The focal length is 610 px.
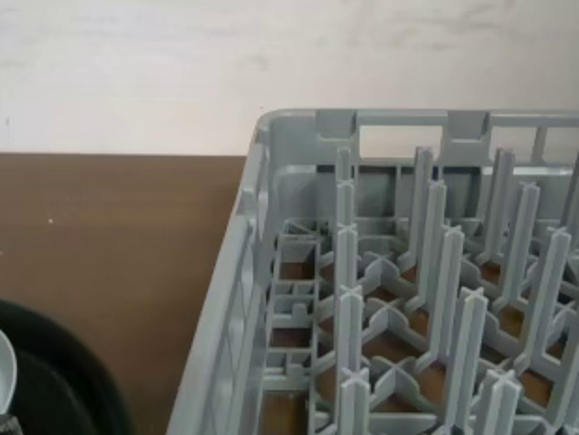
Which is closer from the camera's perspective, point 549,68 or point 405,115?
point 405,115

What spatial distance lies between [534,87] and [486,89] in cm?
4.7

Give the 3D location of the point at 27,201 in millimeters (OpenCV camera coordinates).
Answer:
(-235, -14, 557)

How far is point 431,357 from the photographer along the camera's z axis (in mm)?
336

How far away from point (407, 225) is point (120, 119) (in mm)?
330

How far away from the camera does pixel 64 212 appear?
537mm

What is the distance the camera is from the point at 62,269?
458 millimetres

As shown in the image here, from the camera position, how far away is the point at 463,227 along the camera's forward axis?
46.5 cm

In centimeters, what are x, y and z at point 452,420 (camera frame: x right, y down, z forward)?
(8.0, 9.9, 29.1)

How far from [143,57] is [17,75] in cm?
13.2

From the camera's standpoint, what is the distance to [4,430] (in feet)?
0.29

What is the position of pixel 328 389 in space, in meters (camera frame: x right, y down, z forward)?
(0.021, 0.091, 0.320)

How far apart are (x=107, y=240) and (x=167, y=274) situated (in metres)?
0.07

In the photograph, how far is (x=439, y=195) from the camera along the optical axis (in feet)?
1.21

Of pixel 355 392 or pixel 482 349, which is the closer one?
pixel 355 392

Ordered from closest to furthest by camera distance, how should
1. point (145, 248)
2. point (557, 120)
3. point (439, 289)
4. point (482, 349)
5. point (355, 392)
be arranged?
point (355, 392), point (439, 289), point (482, 349), point (557, 120), point (145, 248)

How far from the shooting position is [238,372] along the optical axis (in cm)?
26.0

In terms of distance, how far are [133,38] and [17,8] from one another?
0.363 ft

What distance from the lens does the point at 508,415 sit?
21.7 centimetres

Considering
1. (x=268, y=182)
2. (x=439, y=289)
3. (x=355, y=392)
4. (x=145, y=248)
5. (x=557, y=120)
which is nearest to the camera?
(x=355, y=392)

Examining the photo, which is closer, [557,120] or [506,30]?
[557,120]

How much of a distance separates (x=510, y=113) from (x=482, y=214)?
8.0 centimetres

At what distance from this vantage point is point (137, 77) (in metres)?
0.61
